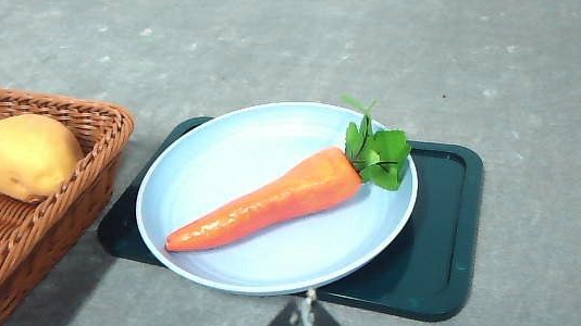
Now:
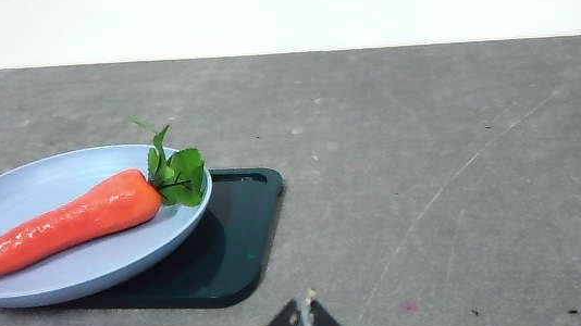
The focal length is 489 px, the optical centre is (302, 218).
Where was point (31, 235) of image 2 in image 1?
[242, 213]
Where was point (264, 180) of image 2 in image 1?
[463, 164]
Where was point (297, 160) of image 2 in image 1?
[494, 135]
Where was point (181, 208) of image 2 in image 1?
[374, 188]
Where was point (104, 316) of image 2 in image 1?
hidden
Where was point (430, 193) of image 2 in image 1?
out of view
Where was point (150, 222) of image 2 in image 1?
[348, 203]
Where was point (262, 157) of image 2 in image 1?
[452, 125]
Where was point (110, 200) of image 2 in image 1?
[316, 184]
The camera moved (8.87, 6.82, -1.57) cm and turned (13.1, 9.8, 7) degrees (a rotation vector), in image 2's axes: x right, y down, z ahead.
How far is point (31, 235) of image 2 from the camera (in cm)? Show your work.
In image 1: (242, 213)
Lens distortion: small
With the camera's turn undone = (242, 213) rotated by (-13.1, -9.8, -7) degrees = (158, 342)
Parallax in x = 158 - 31 = 127 px
Pixels from centre = 158 - 302 = -144 px
Depth = (focal length * move right - pixels from centre * move ahead) / parallax = (489 * 8.87 - (-144) * (-1.57)) / 127 = (4337.43 - 226.08) / 127 = 4111.35 / 127 = 32.4 cm
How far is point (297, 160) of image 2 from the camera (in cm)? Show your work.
In image 1: (494, 135)
Lens distortion: small
With the camera's turn undone = (494, 135) rotated by (-13.1, -9.8, -7) degrees = (396, 233)
Parallax in x = 396 - 297 = 99 px
Pixels from centre = 396 - 302 = 94 px
Depth = (focal length * move right - pixels from centre * move ahead) / parallax = (489 * 8.87 - 94 * (-1.57)) / 99 = (4337.43 - (-147.58)) / 99 = 4485.01 / 99 = 45.3 cm
